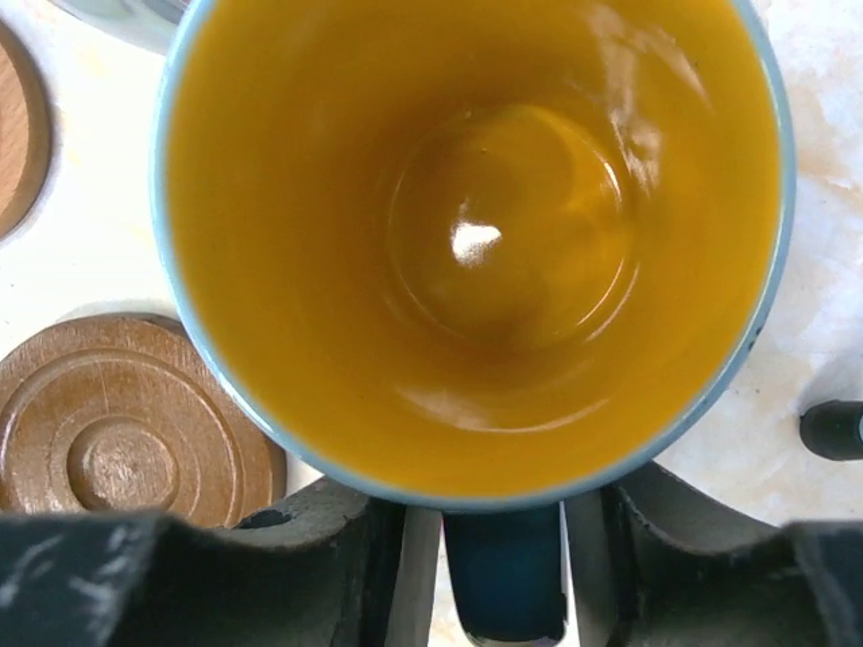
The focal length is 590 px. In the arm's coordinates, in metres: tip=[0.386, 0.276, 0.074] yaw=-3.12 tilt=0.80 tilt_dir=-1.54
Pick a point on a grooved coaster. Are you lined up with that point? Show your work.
Grooved coaster: pixel (108, 430)
Going straight down, the gripper lands at: (504, 407)
Gap right in the picture ≈ -0.140 m
Gap up in the picture ≈ -0.020 m
Picture right, in the arm's axes = (cos(yaw), sin(yaw)) = (cos(-3.12), sin(-3.12)) = (-1.000, -0.022)
Picture up, in the arm's axes = (-sin(yaw), cos(yaw)) = (0.022, -1.000)
Move = gap right × picture right + gap up × picture up = -0.140 × (-1.000, -0.022) + (-0.020) × (0.022, -1.000) = (0.140, 0.023) m
Target = tip + move = (0.386, 0.276) + (0.140, 0.023) = (0.526, 0.299) m
Length of the move = √(0.140² + 0.023²) = 0.142 m
Lined up (within 0.02 m)? 0.142 ≥ 0.02, so no
